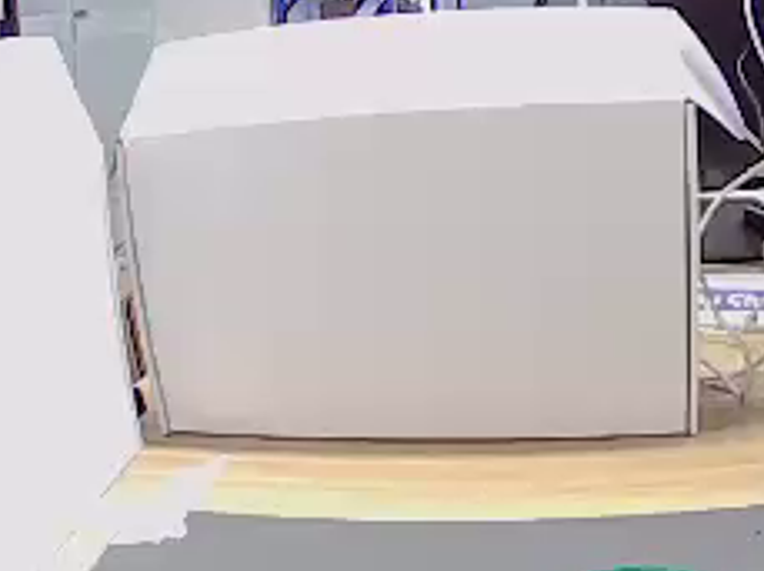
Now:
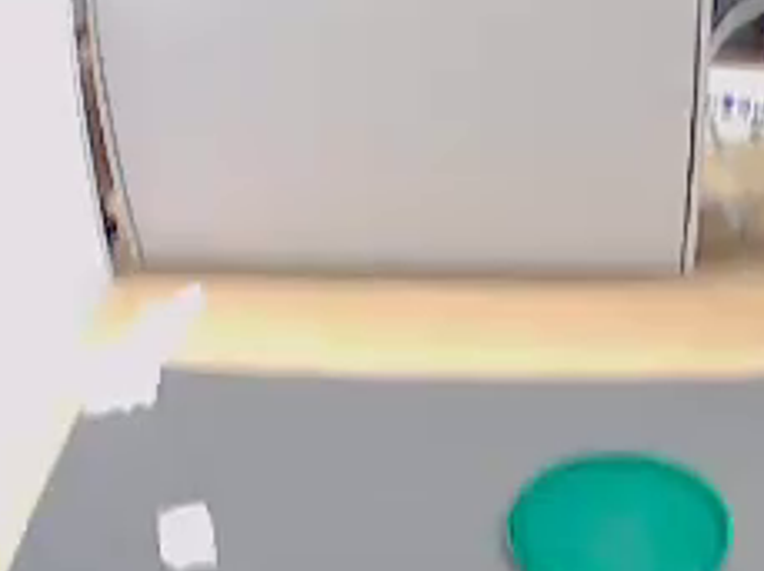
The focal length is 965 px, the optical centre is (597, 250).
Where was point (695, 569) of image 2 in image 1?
out of view
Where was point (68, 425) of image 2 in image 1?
[97, 553]
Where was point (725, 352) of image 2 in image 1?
[730, 487]
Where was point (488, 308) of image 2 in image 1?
[502, 466]
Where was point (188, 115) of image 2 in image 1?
[211, 282]
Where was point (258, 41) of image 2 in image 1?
[278, 210]
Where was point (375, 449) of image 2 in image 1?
out of view
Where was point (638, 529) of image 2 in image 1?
out of view
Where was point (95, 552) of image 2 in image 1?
out of view
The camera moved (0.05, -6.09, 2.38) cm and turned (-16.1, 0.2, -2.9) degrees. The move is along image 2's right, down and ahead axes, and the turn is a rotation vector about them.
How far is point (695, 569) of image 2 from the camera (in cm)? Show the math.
In image 1: out of view, so can't triangulate
Estimated depth ≈ 33.6 cm
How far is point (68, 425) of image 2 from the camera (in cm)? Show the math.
In image 1: (97, 553)
Lens distortion: too large to triangulate
Estimated depth ≈ 39.5 cm
